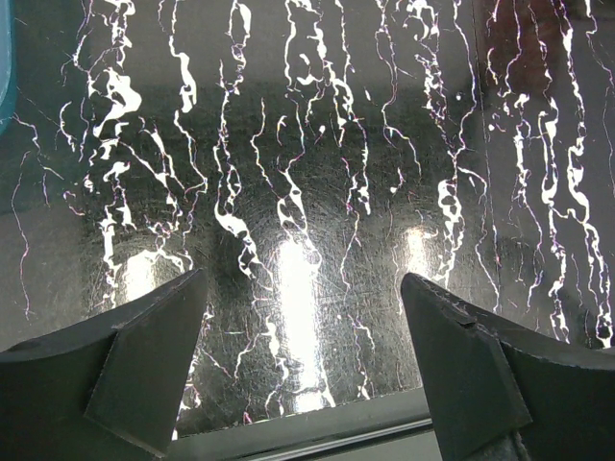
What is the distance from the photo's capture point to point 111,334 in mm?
82

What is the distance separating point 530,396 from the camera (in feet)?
0.22

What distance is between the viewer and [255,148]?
13.16 inches

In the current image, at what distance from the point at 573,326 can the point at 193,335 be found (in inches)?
17.36

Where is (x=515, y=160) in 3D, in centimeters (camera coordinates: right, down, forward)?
(22.4, -7.9, 40.2)

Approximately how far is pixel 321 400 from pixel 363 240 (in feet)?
0.50

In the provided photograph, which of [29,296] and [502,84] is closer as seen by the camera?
[29,296]

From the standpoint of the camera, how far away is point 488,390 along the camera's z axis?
81 millimetres

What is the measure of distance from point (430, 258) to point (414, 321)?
0.25 m

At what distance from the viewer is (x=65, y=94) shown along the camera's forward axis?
29.9 cm

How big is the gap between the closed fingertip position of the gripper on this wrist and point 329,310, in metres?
0.20

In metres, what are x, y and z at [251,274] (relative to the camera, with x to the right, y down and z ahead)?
(-0.050, 0.035, 0.329)

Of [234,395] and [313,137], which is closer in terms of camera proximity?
[234,395]

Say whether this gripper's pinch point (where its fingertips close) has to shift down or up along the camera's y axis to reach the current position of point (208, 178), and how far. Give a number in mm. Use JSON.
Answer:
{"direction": "up", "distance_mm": 68}

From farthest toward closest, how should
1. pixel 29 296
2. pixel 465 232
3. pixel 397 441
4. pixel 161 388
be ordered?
pixel 465 232
pixel 397 441
pixel 29 296
pixel 161 388

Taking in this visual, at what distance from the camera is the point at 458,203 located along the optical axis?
38.3 centimetres

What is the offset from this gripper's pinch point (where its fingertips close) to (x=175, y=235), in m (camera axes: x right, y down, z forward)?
(-0.110, -0.018, 0.165)

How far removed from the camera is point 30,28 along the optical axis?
0.29 meters

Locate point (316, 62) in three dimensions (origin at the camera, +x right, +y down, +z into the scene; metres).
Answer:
(0.007, -0.162, 0.352)

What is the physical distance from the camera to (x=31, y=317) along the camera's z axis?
286 mm

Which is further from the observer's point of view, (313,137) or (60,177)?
(313,137)

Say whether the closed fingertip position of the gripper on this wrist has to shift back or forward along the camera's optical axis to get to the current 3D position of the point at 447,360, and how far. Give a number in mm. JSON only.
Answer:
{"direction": "back", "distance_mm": 44}

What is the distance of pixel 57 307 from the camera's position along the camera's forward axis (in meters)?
0.29

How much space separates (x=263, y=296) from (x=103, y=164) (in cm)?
17.2

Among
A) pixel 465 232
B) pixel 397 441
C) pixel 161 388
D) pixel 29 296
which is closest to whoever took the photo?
pixel 161 388

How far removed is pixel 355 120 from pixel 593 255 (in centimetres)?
31.8

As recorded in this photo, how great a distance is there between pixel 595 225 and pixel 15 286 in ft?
1.88
